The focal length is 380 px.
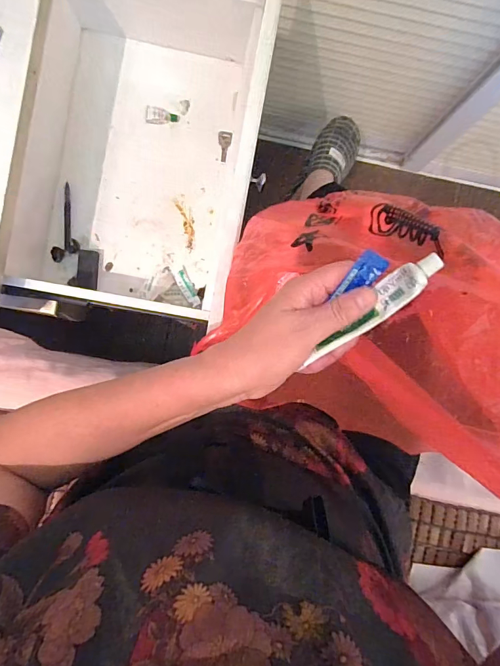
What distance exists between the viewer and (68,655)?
0.571 feet

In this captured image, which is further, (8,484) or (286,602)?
(8,484)

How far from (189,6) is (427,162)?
677 millimetres

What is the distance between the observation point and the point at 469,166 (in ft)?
3.346

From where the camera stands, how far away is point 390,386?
340mm

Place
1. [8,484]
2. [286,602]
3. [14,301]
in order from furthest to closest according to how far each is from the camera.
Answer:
[14,301] → [8,484] → [286,602]

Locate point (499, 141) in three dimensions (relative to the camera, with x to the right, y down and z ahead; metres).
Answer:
(0.594, -0.457, 0.919)

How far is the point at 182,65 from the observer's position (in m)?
0.638

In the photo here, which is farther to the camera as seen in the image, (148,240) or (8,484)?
(148,240)

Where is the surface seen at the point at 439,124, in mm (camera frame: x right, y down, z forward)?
(431, -476, 877)

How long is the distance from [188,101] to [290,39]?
0.812ft

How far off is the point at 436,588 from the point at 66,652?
0.556 meters

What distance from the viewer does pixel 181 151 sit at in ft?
2.147

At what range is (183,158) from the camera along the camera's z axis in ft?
2.147

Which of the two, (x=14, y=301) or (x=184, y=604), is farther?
(x=14, y=301)

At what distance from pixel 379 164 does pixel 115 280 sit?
82.4 centimetres

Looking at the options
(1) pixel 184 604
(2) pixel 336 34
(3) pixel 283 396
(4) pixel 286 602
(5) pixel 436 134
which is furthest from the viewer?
(5) pixel 436 134

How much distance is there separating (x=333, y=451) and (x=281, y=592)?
186 millimetres

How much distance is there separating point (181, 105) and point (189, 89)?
0.028 meters

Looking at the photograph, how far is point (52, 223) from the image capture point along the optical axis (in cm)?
63.3

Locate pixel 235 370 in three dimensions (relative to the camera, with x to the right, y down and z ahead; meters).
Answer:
(-0.010, 0.026, 0.267)

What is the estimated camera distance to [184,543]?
223mm

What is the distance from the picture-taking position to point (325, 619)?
20.9cm
